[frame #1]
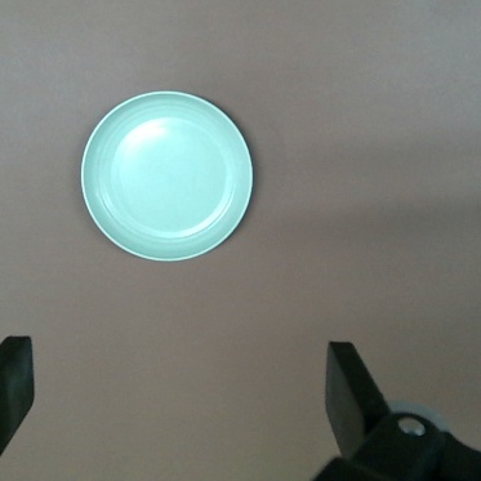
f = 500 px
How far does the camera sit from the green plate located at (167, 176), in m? 0.601
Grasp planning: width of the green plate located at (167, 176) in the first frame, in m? 0.201
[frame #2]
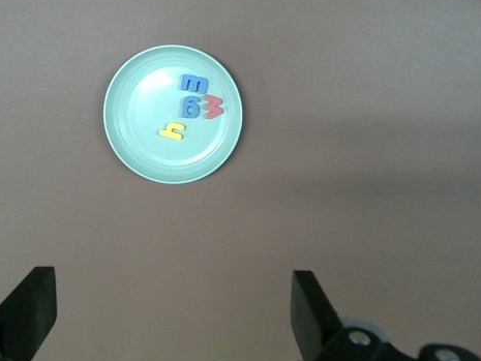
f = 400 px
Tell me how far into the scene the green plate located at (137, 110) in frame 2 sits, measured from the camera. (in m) 0.596
